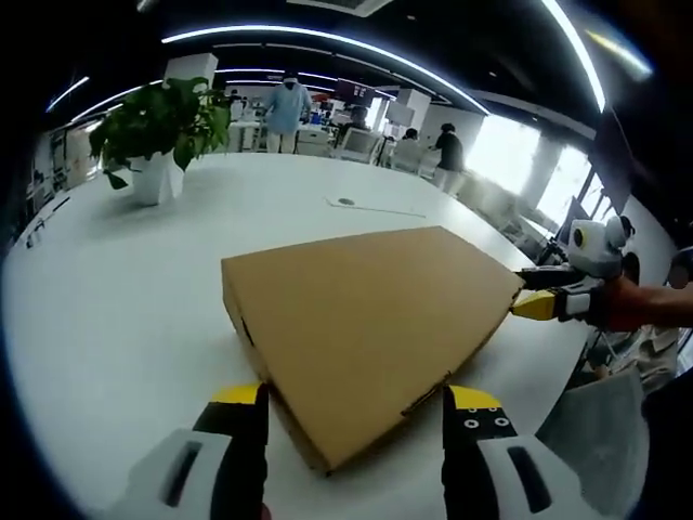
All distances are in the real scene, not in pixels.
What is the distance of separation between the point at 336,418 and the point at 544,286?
0.307 meters

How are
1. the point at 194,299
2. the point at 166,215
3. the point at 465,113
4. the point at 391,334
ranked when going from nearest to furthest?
1. the point at 391,334
2. the point at 194,299
3. the point at 166,215
4. the point at 465,113

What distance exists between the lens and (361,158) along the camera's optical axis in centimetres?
231.8

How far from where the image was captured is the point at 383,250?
191 mm

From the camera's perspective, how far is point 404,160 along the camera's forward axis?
2.901 m

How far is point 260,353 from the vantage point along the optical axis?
9.7 cm

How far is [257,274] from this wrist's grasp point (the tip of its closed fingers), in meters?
0.084

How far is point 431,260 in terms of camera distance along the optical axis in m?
0.198

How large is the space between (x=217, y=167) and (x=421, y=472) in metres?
0.894

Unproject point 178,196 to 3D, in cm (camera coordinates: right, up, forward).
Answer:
(-43.2, 20.6, 39.5)

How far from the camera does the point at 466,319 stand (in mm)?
147

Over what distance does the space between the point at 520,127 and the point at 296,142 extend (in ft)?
14.210

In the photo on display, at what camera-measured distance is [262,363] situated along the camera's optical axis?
3.83 inches

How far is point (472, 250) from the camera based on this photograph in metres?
0.248

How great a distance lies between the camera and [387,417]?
0.274 ft

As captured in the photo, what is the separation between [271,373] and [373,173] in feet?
3.162

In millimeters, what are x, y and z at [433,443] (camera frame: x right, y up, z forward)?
(72, -153, 168)

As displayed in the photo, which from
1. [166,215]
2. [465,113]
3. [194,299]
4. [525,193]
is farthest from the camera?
[465,113]

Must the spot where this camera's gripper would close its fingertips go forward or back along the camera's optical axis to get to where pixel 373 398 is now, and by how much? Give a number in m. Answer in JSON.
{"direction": "back", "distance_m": 0.034}

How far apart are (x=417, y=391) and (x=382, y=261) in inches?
4.09

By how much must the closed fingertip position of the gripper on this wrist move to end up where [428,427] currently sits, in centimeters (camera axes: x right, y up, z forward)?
(7.1, -9.0, 5.7)

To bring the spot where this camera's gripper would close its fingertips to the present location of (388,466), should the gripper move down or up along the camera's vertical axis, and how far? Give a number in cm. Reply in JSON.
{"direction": "down", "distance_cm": 10.6}

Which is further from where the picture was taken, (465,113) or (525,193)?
(465,113)

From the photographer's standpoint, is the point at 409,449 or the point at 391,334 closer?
the point at 391,334

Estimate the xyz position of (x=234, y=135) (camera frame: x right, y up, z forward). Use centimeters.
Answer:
(-155.7, 184.8, 214.3)

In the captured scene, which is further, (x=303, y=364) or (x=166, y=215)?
(x=166, y=215)

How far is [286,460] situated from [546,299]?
268mm
